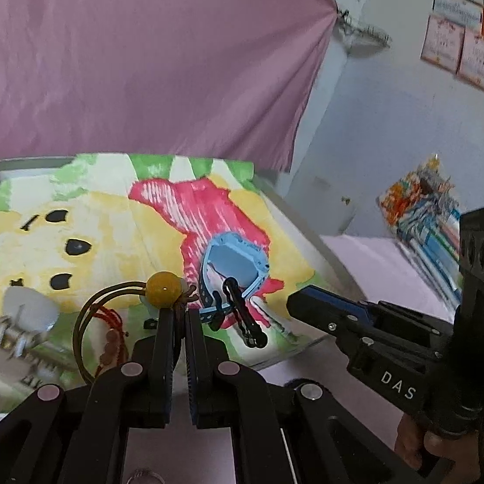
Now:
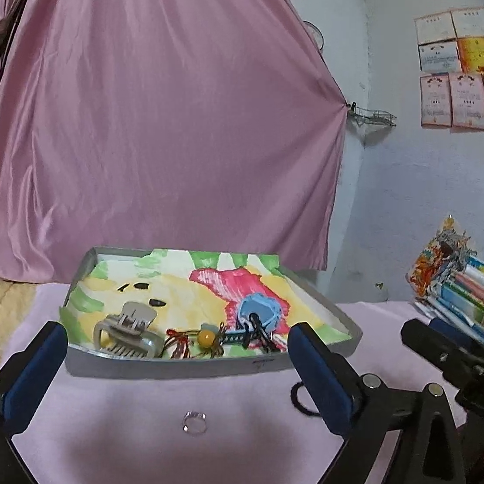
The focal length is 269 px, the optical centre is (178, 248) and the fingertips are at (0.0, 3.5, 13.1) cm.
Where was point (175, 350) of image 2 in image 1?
[104, 344]
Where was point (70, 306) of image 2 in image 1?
out of view
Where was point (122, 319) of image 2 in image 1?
[1, 332]
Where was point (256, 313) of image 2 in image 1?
[233, 275]
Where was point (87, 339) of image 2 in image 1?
out of view
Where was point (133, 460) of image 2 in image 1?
out of view
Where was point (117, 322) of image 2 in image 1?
out of view
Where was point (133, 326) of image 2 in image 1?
[18, 348]
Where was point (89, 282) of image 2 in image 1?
out of view
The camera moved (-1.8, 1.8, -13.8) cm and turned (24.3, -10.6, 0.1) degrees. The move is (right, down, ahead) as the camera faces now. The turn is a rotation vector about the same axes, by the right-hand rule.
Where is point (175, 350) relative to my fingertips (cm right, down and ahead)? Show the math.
Same point in image 1: (104, 344)
Lens distortion: small
With the camera's turn undone = (104, 344) rotated by (-24.3, 10.6, -0.1) degrees = (143, 499)
Disparity in y = 499 - 350 = 149 px
Pixels from centre = 499 - 248 = 251 px
Depth = (focal length × move down - pixels from centre × move ahead) / disparity = (269 × 1.8 - 251 × (-13.8)) / 149 = (484.2 - (-3463.8)) / 149 = 3948 / 149 = 26.5 cm
Right of the camera ≈ -0.3 cm
Down from the camera ≈ 10.6 cm
Offset = (right, down, depth) - fingertips = (-0.3, 10.6, 26.5) - (0.0, 3.5, 13.1) = (-0.3, 7.1, 13.4) cm
Is that point where the fingertips would close? no
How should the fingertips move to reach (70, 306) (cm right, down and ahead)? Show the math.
Same point in image 1: out of view, so can't triangulate
Estimated depth ≈ 25.8 cm
Right of the camera ≈ -11.1 cm
Down from the camera ≈ 6.0 cm
Offset = (right, down, depth) - fingertips = (-11.1, 6.0, 25.8) - (0.0, 3.5, 13.1) = (-11.1, 2.5, 12.7) cm
Is that point where the fingertips would close? no
